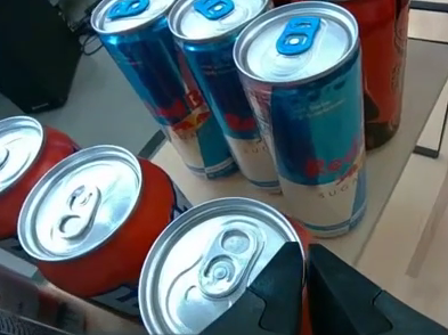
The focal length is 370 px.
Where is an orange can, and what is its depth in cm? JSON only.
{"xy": [105, 201], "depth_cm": 14.6}
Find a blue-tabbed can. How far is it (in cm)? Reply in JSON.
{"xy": [298, 45], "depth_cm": 14.9}
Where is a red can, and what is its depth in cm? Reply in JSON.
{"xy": [1, 161], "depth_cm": 17.2}
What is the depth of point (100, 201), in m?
0.147
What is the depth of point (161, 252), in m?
0.120
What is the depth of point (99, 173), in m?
0.155
